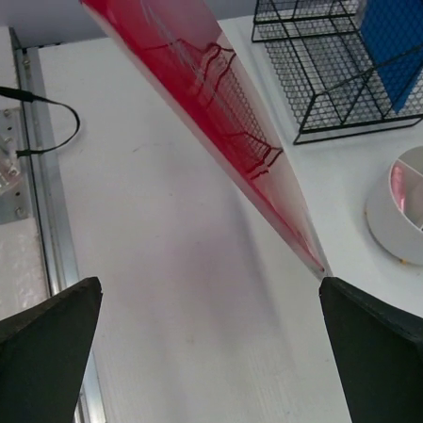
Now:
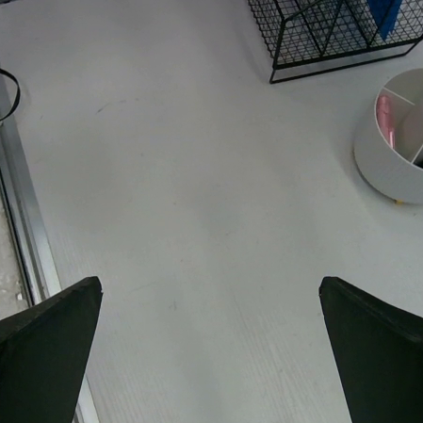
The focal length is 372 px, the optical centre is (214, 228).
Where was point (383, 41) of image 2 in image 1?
[396, 115]
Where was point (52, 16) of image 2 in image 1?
[98, 61]
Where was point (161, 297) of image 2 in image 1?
[179, 331]
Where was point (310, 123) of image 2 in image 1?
[326, 182]
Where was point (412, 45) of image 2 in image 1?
[419, 119]
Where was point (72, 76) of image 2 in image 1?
[112, 117]
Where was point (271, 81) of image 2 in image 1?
[295, 143]
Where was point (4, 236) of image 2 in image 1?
[36, 259]
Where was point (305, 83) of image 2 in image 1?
[324, 144]
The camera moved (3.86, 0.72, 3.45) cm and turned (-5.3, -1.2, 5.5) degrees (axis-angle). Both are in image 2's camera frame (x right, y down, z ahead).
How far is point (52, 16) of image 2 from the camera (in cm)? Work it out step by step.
Same point in image 1: (98, 61)
Lens distortion: small
Without the rotation = (98, 61) rotated by (5.3, 1.2, -5.5) degrees = (84, 31)
Shift in x = 84 - 52 = 32 px
Pixels from centre = 84 - 214 = -130 px
Depth = (focal length × move right - pixels from centre × move ahead) / shift = (372 × 3.86 - (-130) × 3.45) / 32 = (1435.92 - (-448.5)) / 32 = 1884.42 / 32 = 58.9 cm
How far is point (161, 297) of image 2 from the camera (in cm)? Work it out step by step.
Same point in image 1: (179, 331)
Lens distortion: small
Without the rotation = (179, 331) rotated by (5.3, 1.2, -5.5) degrees = (196, 297)
Shift in x = 196 - 161 = 35 px
Pixels from centre = 196 - 214 = -18 px
Depth = (focal length × move right - pixels from centre × move ahead) / shift = (372 × 3.86 - (-18) × 3.45) / 35 = (1435.92 - (-62.1)) / 35 = 1498.02 / 35 = 42.8 cm
